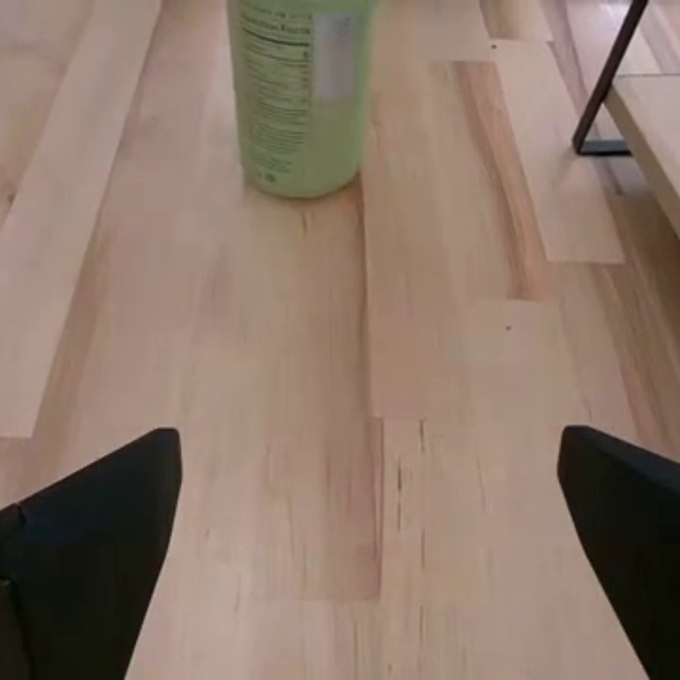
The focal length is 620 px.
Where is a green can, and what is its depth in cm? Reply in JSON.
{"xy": [303, 93], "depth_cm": 27.8}
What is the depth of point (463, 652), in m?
0.208
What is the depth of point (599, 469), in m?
0.094
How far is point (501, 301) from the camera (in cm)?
29.4
